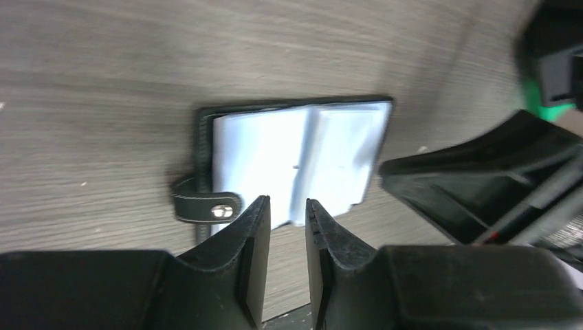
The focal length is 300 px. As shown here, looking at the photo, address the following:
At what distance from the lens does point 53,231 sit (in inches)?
5.76

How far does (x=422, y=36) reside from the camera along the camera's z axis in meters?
0.22

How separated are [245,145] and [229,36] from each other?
6.0cm

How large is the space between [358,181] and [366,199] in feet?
0.17

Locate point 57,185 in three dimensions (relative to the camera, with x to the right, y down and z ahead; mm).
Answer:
(-110, 9, 138)

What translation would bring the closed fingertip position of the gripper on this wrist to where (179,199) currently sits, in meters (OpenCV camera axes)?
(-0.058, 0.000, 0.011)

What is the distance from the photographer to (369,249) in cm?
8.1

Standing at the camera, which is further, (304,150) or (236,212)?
(304,150)

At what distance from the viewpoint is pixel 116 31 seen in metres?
0.12

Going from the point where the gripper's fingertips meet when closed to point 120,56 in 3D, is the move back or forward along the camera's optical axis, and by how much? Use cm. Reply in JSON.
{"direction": "back", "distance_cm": 2.2}

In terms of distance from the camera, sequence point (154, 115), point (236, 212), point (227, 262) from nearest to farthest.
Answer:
point (227, 262)
point (154, 115)
point (236, 212)

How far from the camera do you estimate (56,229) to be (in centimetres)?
14.7

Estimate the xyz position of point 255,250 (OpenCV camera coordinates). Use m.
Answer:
(-0.010, 0.024, 0.085)

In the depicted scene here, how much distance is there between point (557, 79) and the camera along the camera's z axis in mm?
318

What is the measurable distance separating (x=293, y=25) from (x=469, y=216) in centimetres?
18.0

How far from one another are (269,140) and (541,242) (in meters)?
0.21

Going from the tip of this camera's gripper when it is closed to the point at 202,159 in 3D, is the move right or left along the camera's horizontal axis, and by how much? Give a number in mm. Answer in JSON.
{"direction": "left", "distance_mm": 49}

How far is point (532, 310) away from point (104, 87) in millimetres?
154

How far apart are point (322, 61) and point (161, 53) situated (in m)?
0.10

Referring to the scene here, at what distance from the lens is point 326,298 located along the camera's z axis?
0.204 feet

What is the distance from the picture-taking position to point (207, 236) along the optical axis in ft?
0.63

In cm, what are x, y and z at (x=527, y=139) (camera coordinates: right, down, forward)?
(16.4, -1.9, 20.3)

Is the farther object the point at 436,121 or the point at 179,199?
the point at 436,121

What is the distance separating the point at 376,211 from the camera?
31.6cm

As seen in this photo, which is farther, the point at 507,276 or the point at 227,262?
the point at 227,262

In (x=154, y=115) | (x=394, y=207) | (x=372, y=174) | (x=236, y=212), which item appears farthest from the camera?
(x=394, y=207)

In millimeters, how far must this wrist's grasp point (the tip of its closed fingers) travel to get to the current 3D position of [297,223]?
97
